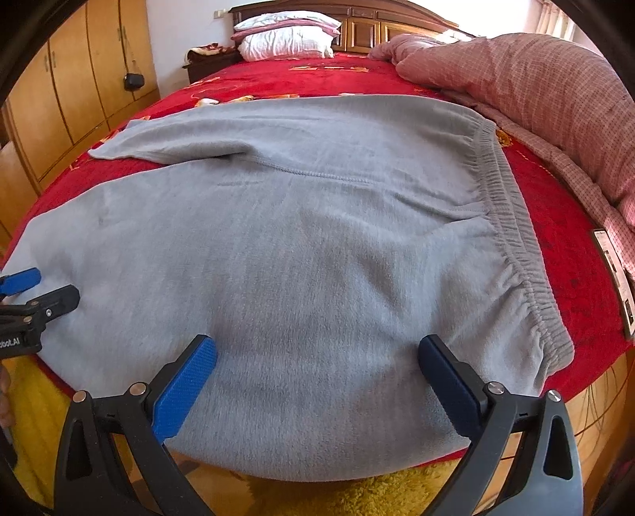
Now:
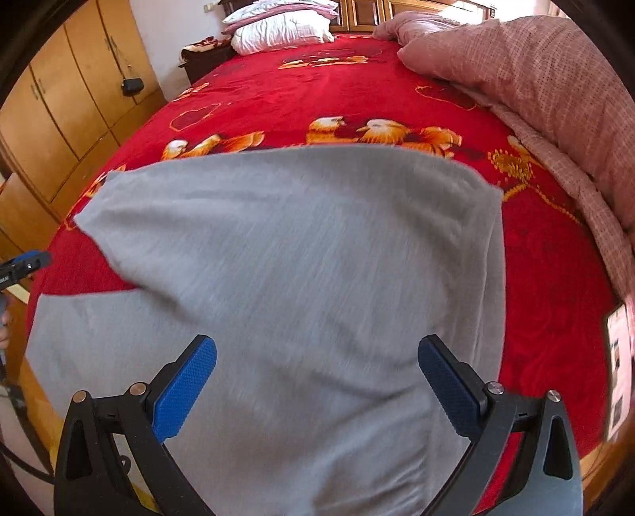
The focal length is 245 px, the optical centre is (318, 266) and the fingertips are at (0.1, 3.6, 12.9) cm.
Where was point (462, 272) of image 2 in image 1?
[479, 161]
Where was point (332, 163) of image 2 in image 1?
[366, 107]
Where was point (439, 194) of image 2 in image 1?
[452, 121]
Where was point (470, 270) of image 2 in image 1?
[485, 159]
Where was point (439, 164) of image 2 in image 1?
[450, 107]
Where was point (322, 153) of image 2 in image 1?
[358, 99]
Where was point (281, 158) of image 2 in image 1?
[323, 102]
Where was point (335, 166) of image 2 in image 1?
[370, 110]
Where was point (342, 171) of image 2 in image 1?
[375, 113]
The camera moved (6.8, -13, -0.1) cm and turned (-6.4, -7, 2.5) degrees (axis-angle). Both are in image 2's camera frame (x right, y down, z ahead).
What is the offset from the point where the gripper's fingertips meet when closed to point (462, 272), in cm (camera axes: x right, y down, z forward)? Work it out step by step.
Match in image 1: (479, 161)
Lens distortion: too large to triangulate
Depth ≈ 15.2 cm
Right of the camera ≈ 10.2 cm
Down from the camera ≈ 0.4 cm
Offset = (right, down, depth) − fingertips = (10.2, 0.4, 15.2) − (0.1, 3.6, 12.9) = (10.1, -3.2, 2.3) cm
If I closed now, would that point be between the fingertips? no
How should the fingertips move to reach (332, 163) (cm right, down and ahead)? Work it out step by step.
Match in image 1: (366, 107)
Lens distortion: too large to triangulate
Depth ≈ 22.3 cm
Right of the camera ≈ 1.4 cm
Down from the camera ≈ -10.0 cm
Offset = (right, down, depth) − fingertips = (1.4, -10.0, 22.3) − (0.1, 3.6, 12.9) = (1.3, -13.6, 9.4) cm
If I closed now, would that point be between the fingertips? no
